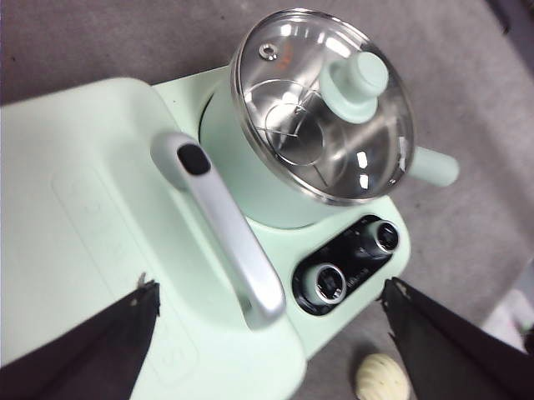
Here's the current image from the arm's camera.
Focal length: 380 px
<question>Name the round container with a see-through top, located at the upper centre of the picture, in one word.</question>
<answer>pot</answer>
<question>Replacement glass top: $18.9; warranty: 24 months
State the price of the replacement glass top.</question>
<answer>$18.9</answer>
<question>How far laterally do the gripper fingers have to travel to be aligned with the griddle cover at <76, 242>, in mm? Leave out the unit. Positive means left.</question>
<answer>+121</answer>
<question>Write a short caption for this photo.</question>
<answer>Mint green countertop cooker with a small pot</answer>
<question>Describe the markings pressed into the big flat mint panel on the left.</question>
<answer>thin rectangular outlines</answer>
